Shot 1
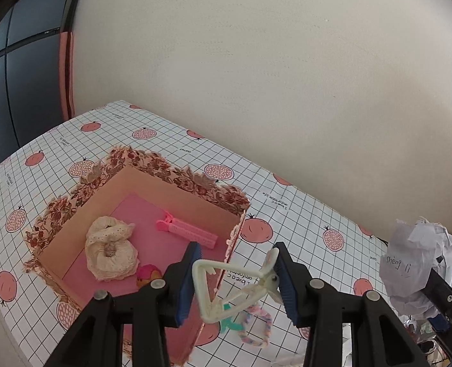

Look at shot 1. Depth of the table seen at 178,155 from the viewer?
approximately 0.493m

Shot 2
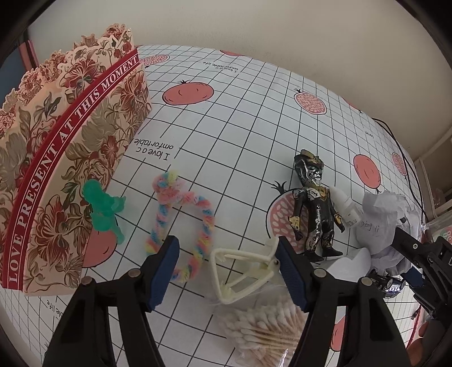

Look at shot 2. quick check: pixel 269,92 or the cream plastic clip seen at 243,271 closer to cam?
the cream plastic clip seen at 243,271

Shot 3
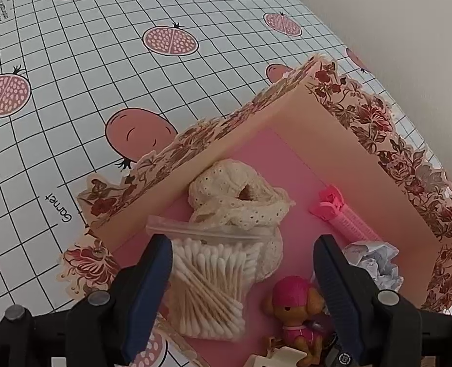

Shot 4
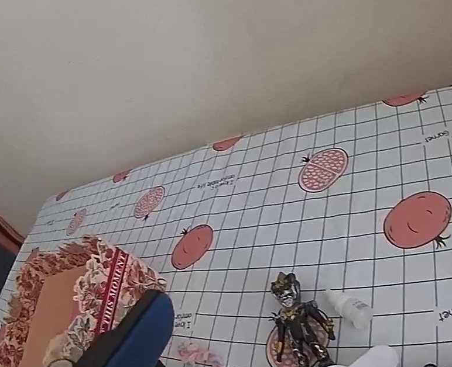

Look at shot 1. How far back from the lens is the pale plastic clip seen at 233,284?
approximately 0.286m

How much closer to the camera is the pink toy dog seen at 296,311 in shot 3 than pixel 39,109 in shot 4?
0.605m

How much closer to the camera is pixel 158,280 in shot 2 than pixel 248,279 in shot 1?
0.221m

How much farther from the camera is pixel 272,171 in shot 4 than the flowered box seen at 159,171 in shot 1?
0.187m

